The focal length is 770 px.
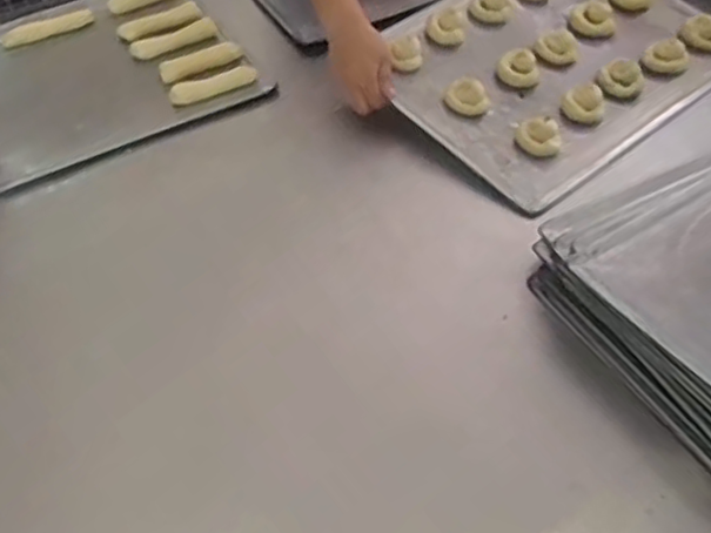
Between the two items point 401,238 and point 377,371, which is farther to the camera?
point 401,238

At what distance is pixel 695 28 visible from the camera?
1052mm

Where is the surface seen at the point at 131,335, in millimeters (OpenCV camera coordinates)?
(-228, 69, 765)

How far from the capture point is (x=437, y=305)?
779 mm

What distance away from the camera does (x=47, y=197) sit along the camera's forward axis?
0.89 meters

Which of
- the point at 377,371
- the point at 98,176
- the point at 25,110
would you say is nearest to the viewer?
the point at 377,371

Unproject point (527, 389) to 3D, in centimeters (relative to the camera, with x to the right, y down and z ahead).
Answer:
(15.5, 11.2, 72.2)

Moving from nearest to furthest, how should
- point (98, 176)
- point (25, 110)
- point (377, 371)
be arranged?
point (377, 371), point (98, 176), point (25, 110)

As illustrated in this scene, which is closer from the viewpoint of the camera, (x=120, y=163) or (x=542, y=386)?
(x=542, y=386)

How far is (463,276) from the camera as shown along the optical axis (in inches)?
31.37

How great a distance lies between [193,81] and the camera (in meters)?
1.00

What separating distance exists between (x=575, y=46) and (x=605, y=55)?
0.163ft

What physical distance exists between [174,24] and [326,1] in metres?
0.25

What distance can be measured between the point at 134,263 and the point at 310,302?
0.20 metres

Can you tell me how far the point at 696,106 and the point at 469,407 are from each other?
18.97 inches

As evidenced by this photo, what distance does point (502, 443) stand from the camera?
27.20 inches

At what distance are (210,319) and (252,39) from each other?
0.51m

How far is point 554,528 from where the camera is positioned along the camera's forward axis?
2.066 feet

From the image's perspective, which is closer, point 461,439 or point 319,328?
point 461,439

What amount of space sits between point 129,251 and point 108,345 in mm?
121

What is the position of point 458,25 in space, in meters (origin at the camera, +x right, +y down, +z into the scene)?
(0.136, -0.325, 1.042)

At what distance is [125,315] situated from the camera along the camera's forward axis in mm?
779

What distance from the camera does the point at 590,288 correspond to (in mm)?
728
